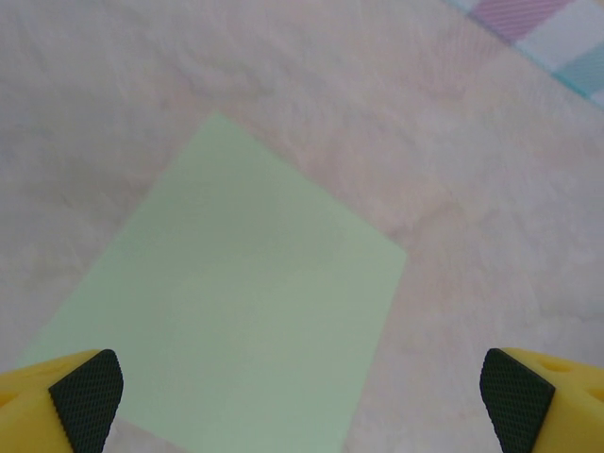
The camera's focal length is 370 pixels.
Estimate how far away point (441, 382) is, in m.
0.290
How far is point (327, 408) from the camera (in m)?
0.243
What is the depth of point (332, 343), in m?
0.256
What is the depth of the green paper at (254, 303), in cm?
23.9
